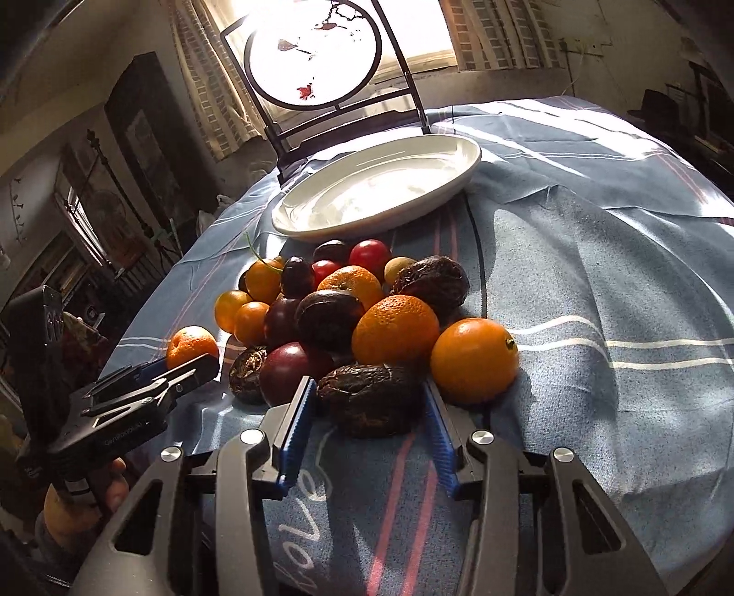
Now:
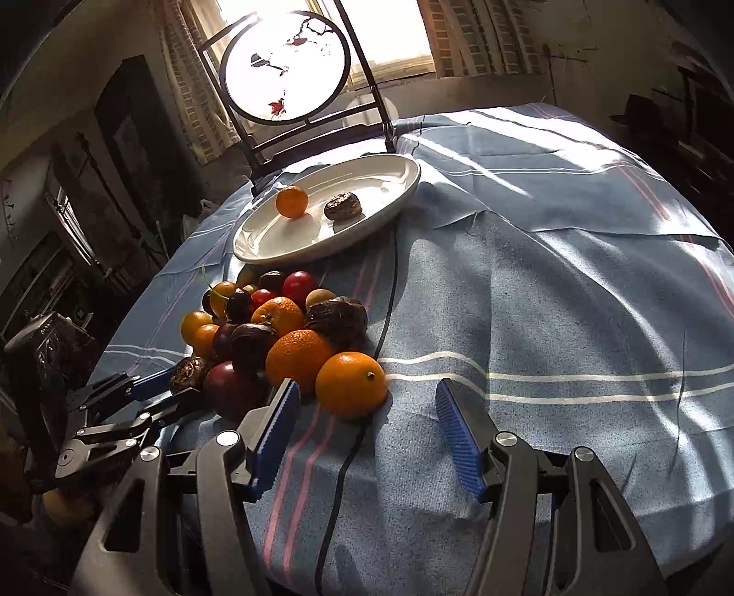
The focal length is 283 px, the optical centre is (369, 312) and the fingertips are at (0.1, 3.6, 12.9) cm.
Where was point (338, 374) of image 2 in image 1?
[467, 343]
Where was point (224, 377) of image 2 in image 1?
[289, 363]
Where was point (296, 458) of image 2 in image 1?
[411, 459]
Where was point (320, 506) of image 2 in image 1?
[457, 520]
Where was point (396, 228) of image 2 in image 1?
[467, 200]
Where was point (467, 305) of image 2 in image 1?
[571, 272]
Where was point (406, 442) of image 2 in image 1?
[561, 421]
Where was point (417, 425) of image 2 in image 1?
[568, 399]
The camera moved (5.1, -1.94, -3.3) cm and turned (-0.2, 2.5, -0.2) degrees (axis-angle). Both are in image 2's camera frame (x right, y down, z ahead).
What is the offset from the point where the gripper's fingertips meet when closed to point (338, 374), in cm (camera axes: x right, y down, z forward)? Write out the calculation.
Match in image 1: (467, 343)
Lens distortion: small
Without the rotation = (467, 343) rotated by (0.2, -2.5, 0.2) degrees = (453, 342)
Shift in x = 453 - 338 = 115 px
Pixels from centre = 453 - 369 = 84 px
Depth = (focal length * move right - pixels from centre * move ahead) / shift = (283 * 5.1 - 84 * (-3.3)) / 115 = (1443.3 - (-277.2)) / 115 = 1720.5 / 115 = 15.0 cm
Right of the camera = (x - centre x) * depth / focal length = (338 - 369) * 15.0 / 283 = -1.6 cm
Down from the camera = (y - centre y) * depth / focal length = (374 - 312) * 15.0 / 283 = 3.3 cm
Offset = (right, down, depth) - fingertips = (-1.6, 3.3, 15.0) - (0.1, 3.6, 12.9) = (-1.7, -0.3, 2.1) cm
If I closed now, would that point be between the fingertips? no
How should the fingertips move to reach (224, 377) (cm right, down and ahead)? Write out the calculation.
Match in image 1: (289, 363)
Lens distortion: too large to triangulate
Depth by eye ~ 16.7 cm
Right of the camera ~ -9.6 cm
Down from the camera ~ 4.3 cm
Offset = (right, down, depth) - fingertips = (-9.6, 4.3, 16.7) - (0.1, 3.6, 12.9) = (-9.7, 0.7, 3.8) cm
If I closed now, would that point be between the fingertips? no
